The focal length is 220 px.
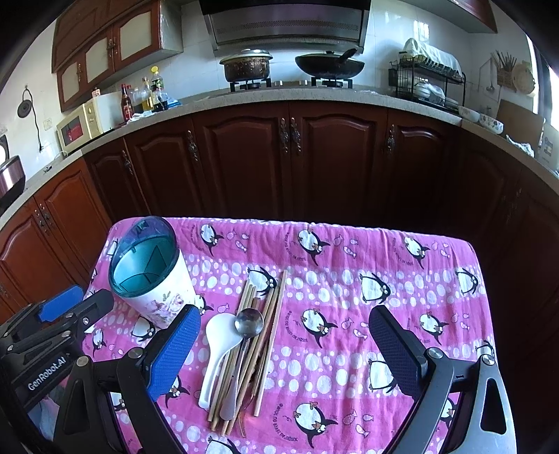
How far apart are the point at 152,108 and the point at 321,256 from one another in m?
1.191

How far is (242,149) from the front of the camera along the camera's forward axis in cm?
82.8

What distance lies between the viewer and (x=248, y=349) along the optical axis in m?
0.272

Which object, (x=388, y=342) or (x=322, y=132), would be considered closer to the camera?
(x=388, y=342)

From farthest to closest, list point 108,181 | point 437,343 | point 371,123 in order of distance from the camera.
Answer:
point 108,181 > point 371,123 > point 437,343

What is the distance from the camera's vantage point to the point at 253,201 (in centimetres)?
101.0

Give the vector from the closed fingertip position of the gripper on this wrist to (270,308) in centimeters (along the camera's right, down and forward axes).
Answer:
(-1.8, 5.5, 19.1)

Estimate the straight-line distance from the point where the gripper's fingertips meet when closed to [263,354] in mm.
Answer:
176

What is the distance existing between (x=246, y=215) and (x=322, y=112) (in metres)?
0.615

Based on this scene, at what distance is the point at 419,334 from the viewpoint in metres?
0.262

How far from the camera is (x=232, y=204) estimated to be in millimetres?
1023

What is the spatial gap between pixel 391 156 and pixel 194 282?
89.0cm

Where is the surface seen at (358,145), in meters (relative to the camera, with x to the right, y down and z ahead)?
(0.320, -0.427, 0.779)

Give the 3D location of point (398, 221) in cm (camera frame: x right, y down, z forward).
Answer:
(61.8, -14.2, 101.7)

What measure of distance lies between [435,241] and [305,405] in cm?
35.4

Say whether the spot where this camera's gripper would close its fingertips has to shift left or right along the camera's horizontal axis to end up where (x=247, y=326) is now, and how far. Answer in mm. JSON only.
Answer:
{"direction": "left", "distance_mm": 47}

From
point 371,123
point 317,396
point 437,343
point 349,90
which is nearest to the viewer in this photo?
point 317,396

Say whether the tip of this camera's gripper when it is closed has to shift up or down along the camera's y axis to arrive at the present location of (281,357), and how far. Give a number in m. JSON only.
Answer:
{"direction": "down", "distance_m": 0.111}

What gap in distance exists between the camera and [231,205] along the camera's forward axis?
1.027 m

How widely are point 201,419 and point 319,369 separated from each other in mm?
171

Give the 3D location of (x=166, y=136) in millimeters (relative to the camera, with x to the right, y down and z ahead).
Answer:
(-513, -499, 769)

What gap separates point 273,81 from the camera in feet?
3.365

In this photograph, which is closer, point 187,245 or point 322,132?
point 187,245

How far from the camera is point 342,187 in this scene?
36.40 inches

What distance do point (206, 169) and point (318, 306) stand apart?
0.829 metres

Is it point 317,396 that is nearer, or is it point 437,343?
point 317,396

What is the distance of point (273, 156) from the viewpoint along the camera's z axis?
844 mm
